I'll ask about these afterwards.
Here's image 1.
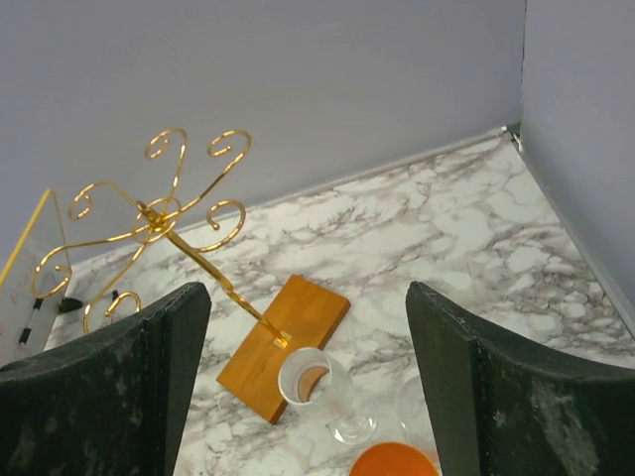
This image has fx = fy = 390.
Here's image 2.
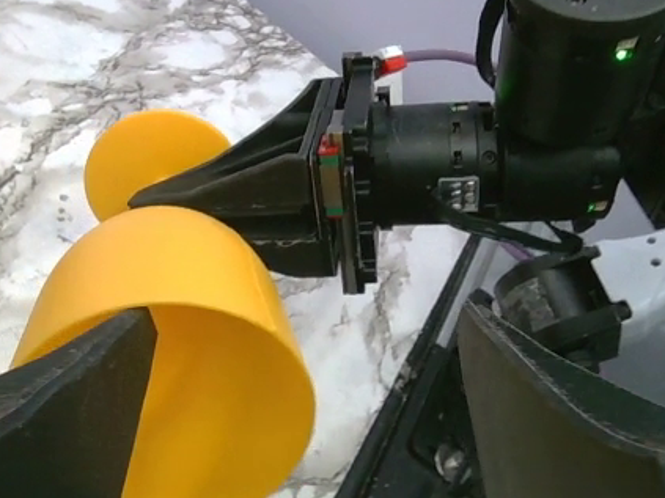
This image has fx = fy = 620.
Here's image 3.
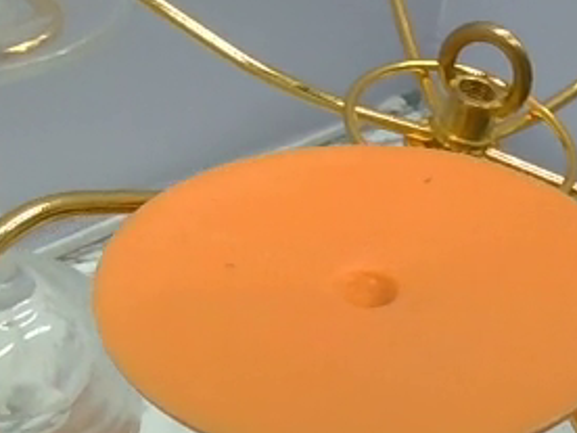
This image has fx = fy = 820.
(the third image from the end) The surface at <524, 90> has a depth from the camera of 68.7 centimeters.
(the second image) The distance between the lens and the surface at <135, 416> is 13.6 centimeters.
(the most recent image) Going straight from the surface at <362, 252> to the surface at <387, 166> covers 2.4 centimeters.
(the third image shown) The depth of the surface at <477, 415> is 9.0 centimeters.
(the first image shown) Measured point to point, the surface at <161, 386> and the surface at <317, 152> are 69.5 centimeters apart.
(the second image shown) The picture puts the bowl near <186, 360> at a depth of 20.2 centimeters.
